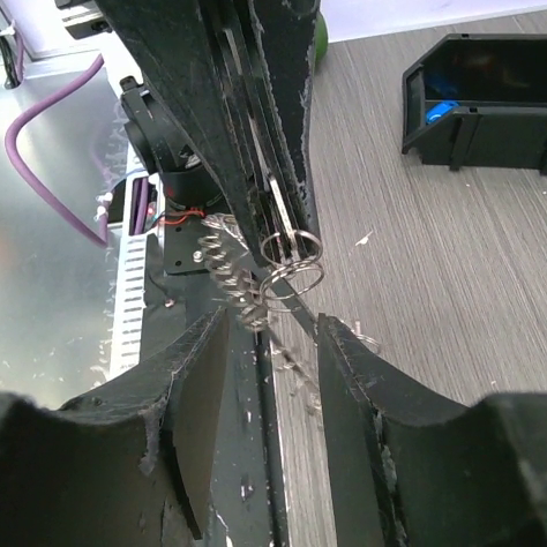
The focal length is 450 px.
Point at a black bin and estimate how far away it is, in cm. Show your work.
Position in the image: (493, 91)
Edges: (512, 35), (512, 166)
Size in the image = 166 − 35 = 131 px
Physical size ≈ 13.0 cm
Distance = focal length × physical size / size in the image = 450 × 13.0 / 131 = 44.7 cm
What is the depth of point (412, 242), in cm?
42.6
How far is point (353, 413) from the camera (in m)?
0.077
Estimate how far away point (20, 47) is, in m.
0.610
